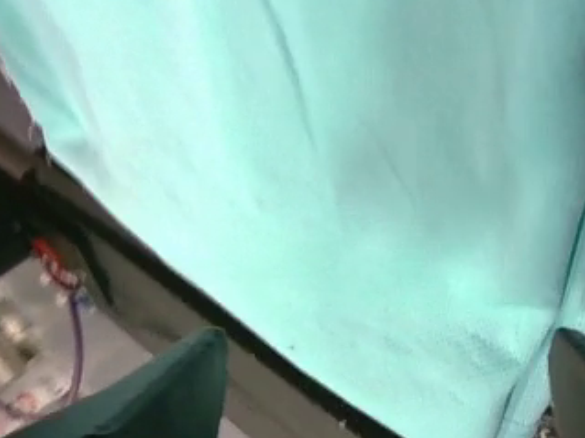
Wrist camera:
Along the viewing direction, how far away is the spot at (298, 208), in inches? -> 7.6 inches.
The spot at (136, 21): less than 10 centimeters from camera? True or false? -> False.
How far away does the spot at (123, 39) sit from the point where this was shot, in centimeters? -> 20.7 centimeters.
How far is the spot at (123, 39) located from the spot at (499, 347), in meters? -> 0.131 meters.
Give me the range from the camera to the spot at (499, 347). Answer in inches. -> 6.7 inches.
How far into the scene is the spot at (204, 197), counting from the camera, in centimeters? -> 23.0 centimeters.
